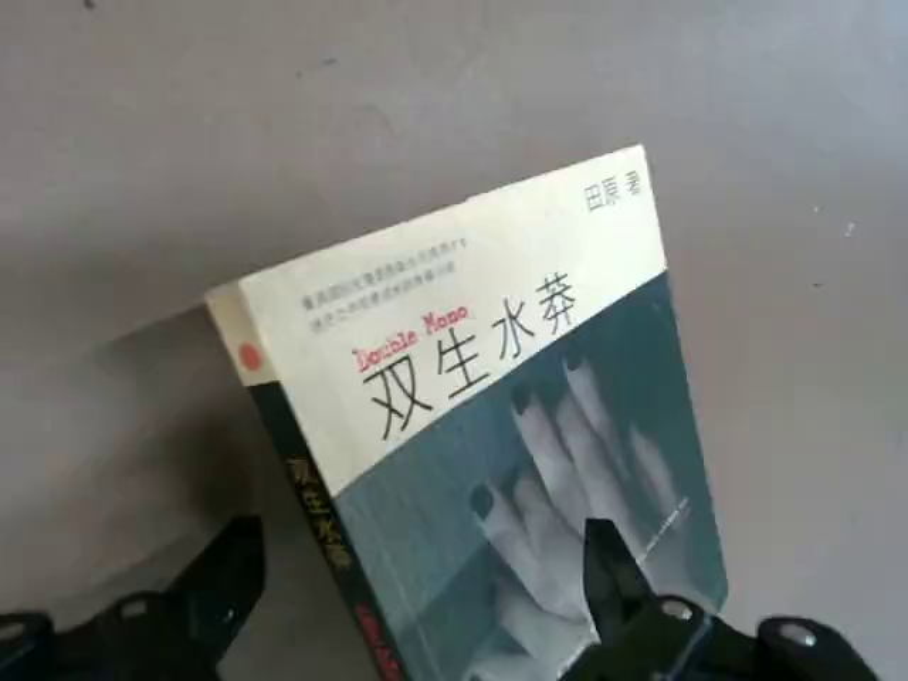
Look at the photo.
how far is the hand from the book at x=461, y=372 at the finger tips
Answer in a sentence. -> The distance separating the book at x=461, y=372 from the fingertips is 4.6 cm.
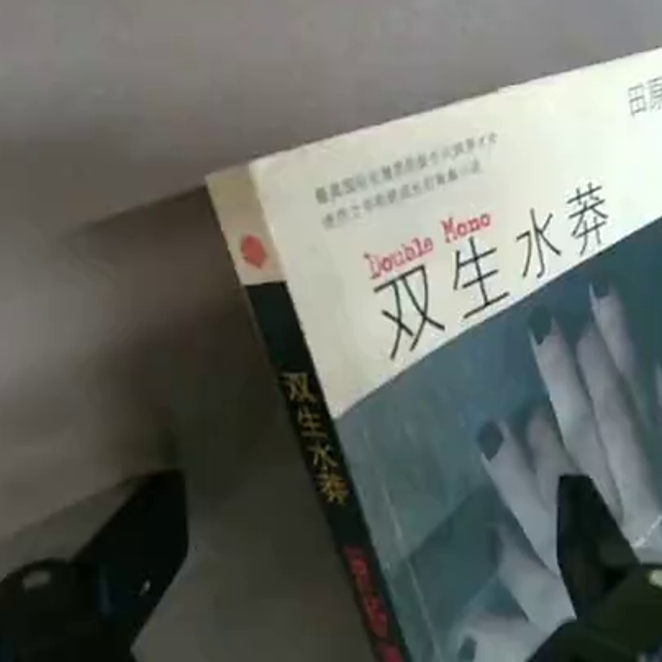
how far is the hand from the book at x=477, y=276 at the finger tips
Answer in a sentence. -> The distance separating the book at x=477, y=276 from the fingertips is 5.7 cm.
